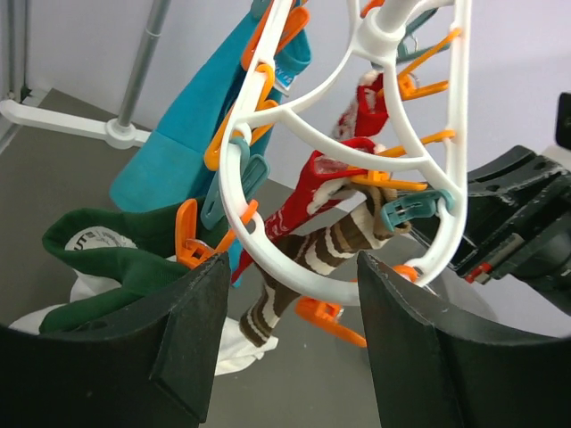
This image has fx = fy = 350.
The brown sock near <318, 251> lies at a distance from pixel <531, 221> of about 15.4 centimeters.
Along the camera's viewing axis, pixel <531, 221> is 23.8 centimeters out.
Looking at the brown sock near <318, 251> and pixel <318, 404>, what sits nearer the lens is the brown sock near <318, 251>.
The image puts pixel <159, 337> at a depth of 7.3 centimeters.
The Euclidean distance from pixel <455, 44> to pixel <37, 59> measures 72.2 centimeters.
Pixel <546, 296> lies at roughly 27.9 centimeters from the camera.
